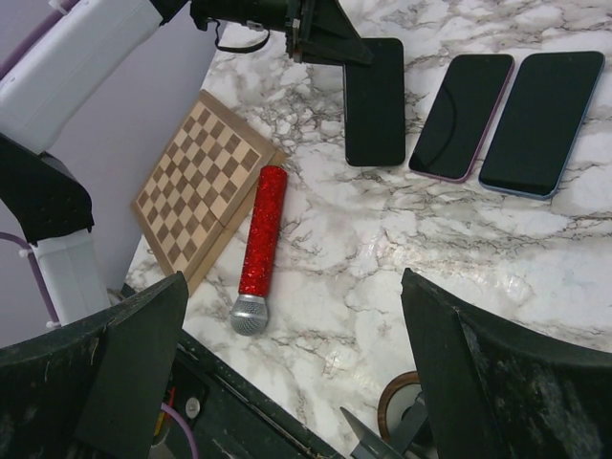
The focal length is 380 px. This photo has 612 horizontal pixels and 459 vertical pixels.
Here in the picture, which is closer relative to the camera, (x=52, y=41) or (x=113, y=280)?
(x=52, y=41)

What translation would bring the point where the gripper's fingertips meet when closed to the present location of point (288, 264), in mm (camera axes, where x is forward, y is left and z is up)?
(364, 22, -25)

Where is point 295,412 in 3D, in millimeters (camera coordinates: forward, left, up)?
(446, 16, -216)

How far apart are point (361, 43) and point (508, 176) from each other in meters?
0.217

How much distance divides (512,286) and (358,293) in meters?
0.162

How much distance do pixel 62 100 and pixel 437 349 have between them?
0.388 metres

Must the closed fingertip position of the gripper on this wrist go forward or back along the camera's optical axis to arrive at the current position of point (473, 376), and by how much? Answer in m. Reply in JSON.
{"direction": "back", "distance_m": 0.065}

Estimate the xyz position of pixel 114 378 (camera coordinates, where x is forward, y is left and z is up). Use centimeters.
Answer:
(9.2, 4.8, -3.6)

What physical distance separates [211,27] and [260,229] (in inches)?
21.76

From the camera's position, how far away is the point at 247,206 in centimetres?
57.6

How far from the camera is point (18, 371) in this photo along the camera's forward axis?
0.062 m

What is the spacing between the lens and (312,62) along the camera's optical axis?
446 millimetres

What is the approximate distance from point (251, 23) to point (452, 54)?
0.240 metres

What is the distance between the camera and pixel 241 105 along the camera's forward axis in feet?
2.223

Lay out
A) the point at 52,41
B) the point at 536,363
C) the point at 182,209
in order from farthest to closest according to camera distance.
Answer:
the point at 182,209, the point at 52,41, the point at 536,363

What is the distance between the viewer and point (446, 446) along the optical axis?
0.102 m

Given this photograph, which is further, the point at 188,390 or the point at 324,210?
the point at 188,390

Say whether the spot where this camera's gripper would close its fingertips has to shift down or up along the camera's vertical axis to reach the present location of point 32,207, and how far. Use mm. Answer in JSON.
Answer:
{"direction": "up", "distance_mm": 42}

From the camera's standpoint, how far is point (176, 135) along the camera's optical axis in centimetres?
73.8

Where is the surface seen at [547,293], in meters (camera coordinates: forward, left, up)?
(0.327, -0.210, -0.054)

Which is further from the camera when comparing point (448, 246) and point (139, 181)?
point (139, 181)

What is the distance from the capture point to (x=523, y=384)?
6.5cm

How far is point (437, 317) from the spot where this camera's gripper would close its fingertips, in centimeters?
6.1

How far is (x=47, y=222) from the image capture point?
1.199 ft

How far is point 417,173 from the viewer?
430 millimetres

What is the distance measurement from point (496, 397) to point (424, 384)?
0.049 metres

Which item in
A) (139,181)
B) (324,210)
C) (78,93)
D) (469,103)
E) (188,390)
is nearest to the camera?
(78,93)
